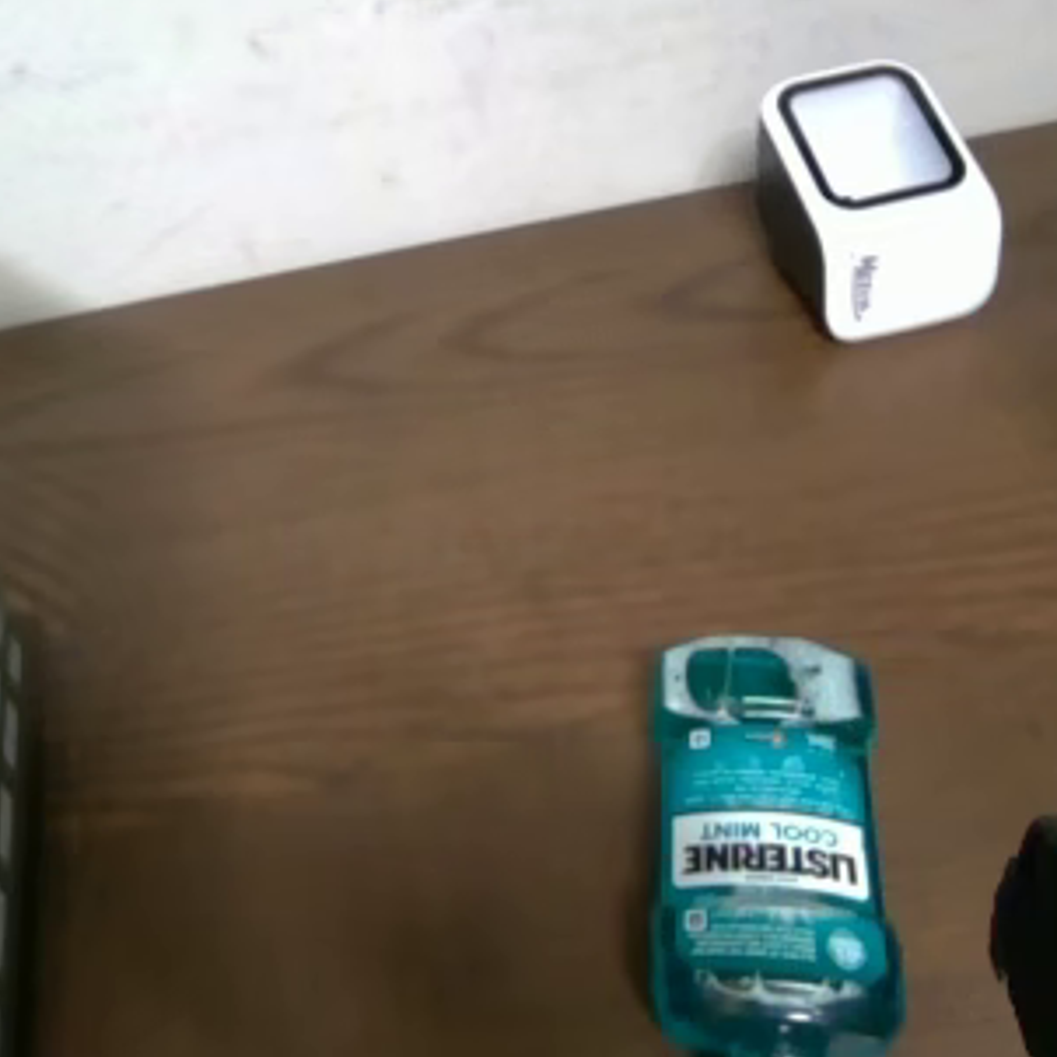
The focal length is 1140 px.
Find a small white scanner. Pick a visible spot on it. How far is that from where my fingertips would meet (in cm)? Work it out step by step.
Where the fingertips would meet: at (435, 880), depth ≈ 9.5 cm
Small white scanner: at (876, 201), depth ≈ 52.9 cm
Forward = object depth - fingertip depth = 52.9 - 9.5 = 43.4 cm
Right of the fingertips ≈ 20.2 cm
Down from the fingertips ≈ -16.3 cm
Straight-line distance = sqrt(forward^2 + right^2 + down^2) = sqrt(43.4^2 + 20.2^2 + (-16.3)^2) = 50.6 cm
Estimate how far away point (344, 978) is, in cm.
37.1
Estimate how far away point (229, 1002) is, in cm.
37.1
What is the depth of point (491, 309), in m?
0.618
